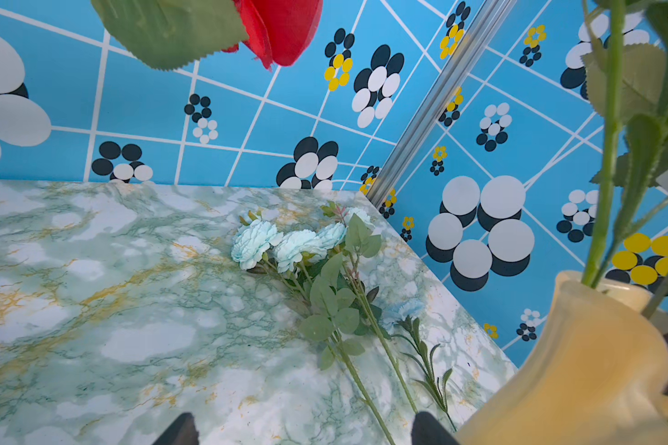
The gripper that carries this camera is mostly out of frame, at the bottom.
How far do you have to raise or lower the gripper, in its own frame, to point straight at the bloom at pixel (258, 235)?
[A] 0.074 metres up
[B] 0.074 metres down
B
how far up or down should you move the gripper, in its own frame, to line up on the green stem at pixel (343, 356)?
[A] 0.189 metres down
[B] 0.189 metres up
A
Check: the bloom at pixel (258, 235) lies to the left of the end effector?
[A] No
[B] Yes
B
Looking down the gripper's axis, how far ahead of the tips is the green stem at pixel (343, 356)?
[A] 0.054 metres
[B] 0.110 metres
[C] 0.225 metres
C
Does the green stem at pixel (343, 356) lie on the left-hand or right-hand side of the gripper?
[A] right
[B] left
A
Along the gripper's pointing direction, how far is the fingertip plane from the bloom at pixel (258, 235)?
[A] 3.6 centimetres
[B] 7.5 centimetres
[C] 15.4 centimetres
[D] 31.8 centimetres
D
